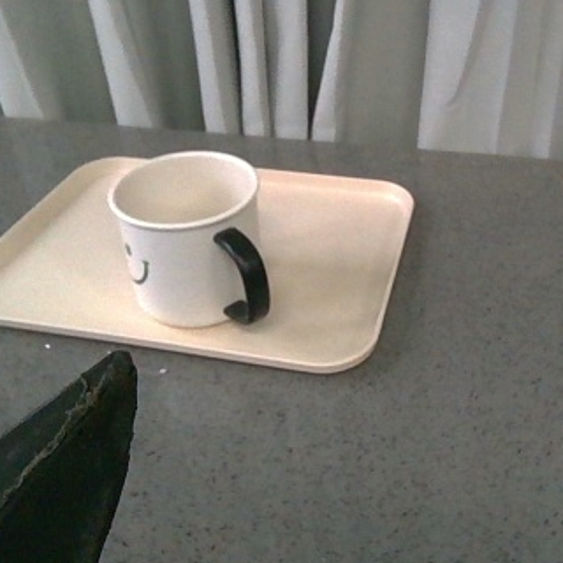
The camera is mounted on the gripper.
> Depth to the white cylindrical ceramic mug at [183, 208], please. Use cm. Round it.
The white cylindrical ceramic mug at [183, 208] sits about 50 cm away.
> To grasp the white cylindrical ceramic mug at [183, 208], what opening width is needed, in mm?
It measures about 83 mm.
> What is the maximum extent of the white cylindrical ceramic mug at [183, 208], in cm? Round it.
Around 12 cm, longest side.
